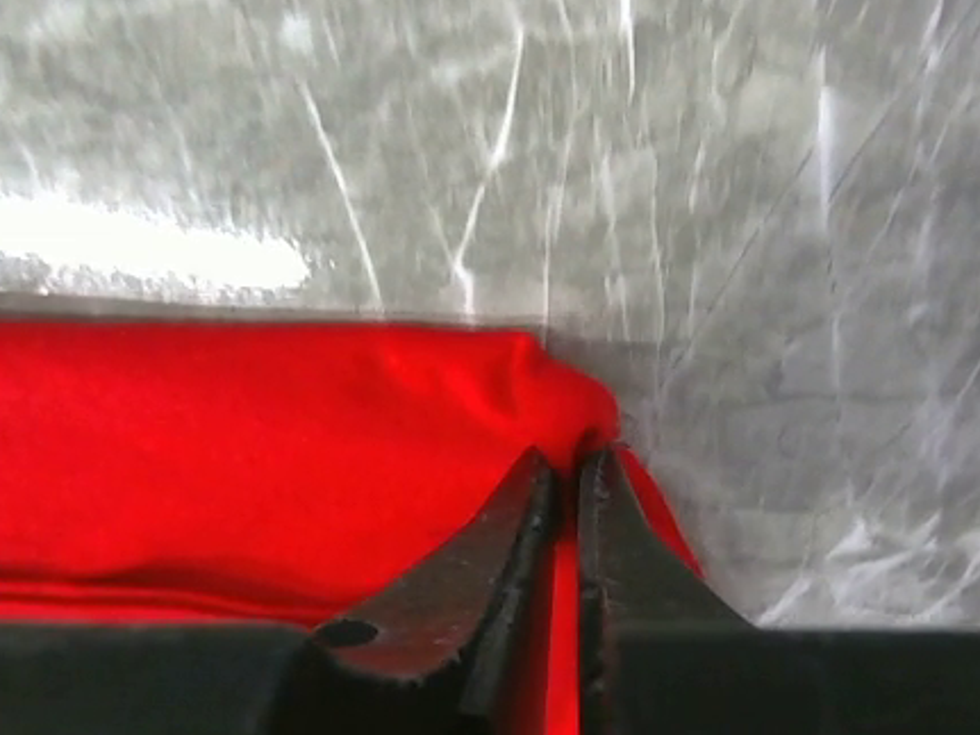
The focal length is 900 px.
Query: Give me the range from the camera to the cloth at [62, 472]. Report lengths in meters.
Result: 0.157
Query: The cloth — left of the gripper or not? Write 1 for yes and 0 for no.
Result: 1
